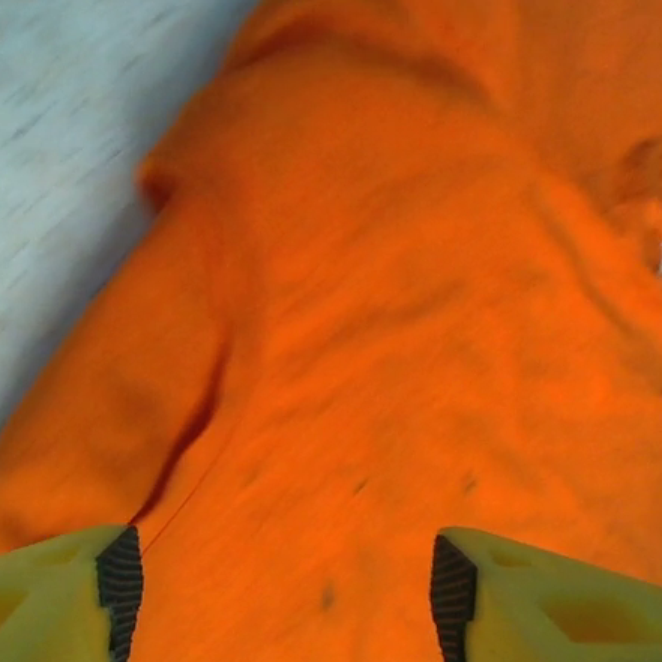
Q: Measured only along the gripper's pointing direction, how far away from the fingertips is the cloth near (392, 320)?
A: ~12.8 centimeters
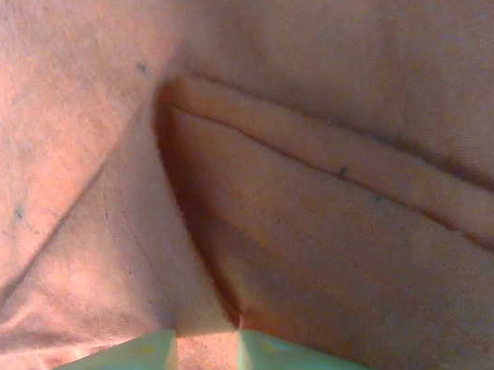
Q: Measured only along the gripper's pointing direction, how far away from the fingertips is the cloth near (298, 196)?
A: ~0.6 centimeters
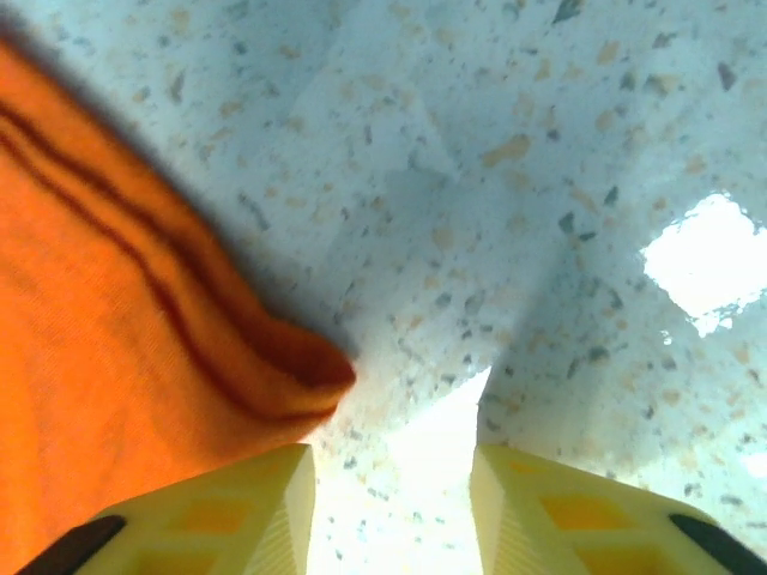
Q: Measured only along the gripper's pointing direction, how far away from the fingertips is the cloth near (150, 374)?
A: ~1.0 centimeters
